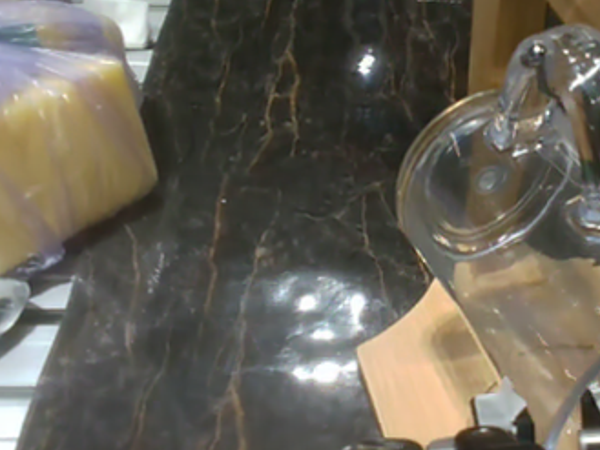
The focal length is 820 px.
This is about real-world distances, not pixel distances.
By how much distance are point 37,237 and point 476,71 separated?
0.748ft

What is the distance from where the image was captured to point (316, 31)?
57.0cm

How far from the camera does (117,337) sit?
1.348 ft

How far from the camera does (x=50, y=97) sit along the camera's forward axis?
40.2 cm

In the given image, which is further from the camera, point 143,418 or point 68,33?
point 68,33

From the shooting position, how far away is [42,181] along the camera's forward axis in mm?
408

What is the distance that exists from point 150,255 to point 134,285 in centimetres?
2.0

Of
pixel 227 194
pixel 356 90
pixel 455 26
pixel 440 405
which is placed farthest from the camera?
pixel 455 26

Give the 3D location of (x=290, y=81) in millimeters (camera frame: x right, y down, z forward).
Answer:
(-6, -92, 534)

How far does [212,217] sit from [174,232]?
2.1 cm

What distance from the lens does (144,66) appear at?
558mm

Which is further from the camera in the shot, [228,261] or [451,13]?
[451,13]

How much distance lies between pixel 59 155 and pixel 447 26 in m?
0.28

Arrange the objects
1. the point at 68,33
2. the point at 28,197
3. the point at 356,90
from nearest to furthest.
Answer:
the point at 28,197 → the point at 68,33 → the point at 356,90

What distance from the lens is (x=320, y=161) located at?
1.580 feet

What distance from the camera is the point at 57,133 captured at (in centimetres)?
40.6

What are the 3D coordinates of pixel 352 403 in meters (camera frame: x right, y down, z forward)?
(0.024, 0.080, 0.371)

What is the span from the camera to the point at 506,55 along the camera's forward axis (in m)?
0.30

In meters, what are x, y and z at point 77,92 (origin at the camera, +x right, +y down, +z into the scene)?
(-0.104, -0.063, 0.411)

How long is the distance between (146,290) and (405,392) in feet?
0.48

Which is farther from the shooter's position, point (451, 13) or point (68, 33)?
point (451, 13)

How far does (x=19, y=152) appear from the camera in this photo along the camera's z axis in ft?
1.29

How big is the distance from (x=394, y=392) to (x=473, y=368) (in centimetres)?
3.7
